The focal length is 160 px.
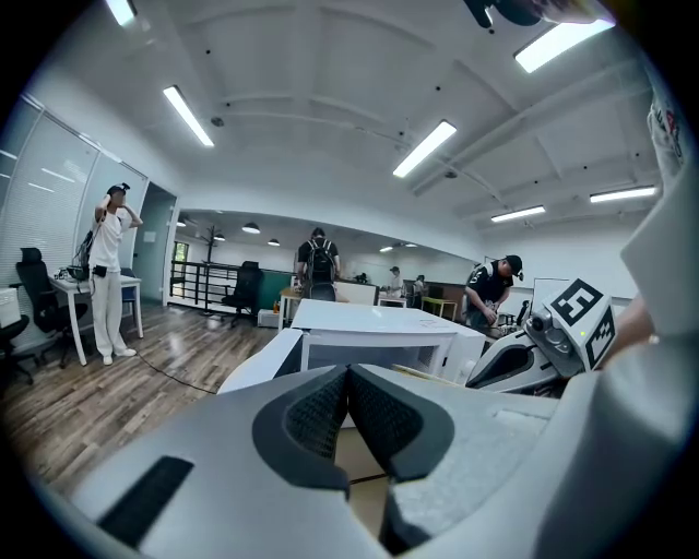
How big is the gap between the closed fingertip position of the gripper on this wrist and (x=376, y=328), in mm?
217

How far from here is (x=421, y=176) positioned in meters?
3.193

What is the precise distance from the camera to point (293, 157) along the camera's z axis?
2.977 metres

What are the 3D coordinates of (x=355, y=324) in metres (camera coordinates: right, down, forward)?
(0.012, 0.088, 0.323)

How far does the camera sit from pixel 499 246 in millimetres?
4021

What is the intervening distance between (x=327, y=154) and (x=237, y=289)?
11.069ft

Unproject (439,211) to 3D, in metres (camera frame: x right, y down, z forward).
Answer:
(2.443, -1.892, 3.958)

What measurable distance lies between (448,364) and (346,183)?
3786mm

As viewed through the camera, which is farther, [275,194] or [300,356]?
[275,194]

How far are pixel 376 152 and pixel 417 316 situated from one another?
11.802ft

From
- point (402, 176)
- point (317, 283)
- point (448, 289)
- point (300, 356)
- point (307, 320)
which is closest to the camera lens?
point (300, 356)

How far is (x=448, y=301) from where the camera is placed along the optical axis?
5.061 metres

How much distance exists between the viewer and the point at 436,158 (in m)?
1.934

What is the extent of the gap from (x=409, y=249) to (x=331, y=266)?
4197 mm

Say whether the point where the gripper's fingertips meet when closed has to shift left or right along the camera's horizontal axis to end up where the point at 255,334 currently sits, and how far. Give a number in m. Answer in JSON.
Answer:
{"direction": "left", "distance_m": 1.514}

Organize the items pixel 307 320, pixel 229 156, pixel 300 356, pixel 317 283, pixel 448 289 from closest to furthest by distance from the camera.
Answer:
pixel 300 356 → pixel 307 320 → pixel 317 283 → pixel 229 156 → pixel 448 289

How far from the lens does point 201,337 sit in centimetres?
182.9

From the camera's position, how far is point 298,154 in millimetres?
2994

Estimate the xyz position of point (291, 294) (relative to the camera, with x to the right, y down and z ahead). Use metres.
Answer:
(-0.849, 0.195, 2.323)

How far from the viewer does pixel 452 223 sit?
4.078 m

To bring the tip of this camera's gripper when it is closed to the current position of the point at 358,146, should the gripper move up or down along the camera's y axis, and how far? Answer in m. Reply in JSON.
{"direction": "up", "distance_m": 2.717}

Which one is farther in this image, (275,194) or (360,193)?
(360,193)

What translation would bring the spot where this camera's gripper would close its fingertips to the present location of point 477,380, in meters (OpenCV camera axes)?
(0.146, 0.067, 0.041)

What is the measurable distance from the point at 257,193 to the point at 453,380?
3904 mm

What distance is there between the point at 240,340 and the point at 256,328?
0.552 meters

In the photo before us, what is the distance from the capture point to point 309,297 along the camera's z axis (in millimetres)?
1945

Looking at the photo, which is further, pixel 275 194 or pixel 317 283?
pixel 275 194
